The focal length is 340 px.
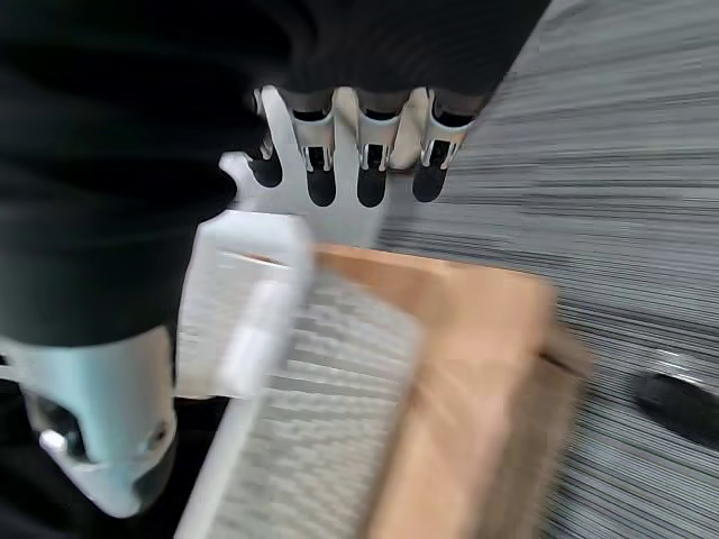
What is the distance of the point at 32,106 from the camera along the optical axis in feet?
0.153

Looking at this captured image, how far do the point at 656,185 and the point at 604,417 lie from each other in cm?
45.4

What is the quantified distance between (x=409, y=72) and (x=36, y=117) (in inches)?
2.58

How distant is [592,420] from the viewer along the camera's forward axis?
591 millimetres

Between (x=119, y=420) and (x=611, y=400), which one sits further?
(x=611, y=400)

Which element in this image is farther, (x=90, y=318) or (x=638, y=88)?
(x=638, y=88)

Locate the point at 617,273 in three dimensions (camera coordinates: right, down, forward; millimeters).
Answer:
(507, -18, 643)

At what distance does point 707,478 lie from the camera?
0.477 metres

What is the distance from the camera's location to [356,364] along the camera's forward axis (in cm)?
25.4

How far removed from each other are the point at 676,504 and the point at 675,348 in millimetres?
236

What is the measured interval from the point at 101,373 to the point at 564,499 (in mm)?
742

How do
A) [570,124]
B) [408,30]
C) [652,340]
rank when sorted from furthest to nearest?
[570,124], [652,340], [408,30]

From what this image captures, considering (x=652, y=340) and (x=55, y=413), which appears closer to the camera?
(x=55, y=413)

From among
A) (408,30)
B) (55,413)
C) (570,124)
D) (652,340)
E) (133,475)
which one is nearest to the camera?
(408,30)

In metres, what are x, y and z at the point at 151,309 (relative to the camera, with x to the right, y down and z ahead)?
(-0.049, 0.006, 0.083)

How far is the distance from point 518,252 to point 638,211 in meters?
0.224

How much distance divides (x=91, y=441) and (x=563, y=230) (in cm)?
84.9

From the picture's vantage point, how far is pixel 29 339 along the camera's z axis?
0.072m

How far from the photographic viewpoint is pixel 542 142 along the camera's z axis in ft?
2.767

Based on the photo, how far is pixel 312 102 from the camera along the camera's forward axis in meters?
0.120

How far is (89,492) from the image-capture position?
129 mm

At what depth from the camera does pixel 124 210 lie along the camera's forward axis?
60mm

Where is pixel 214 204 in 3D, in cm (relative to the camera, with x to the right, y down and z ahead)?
(-2.9, -1.6, 7.1)
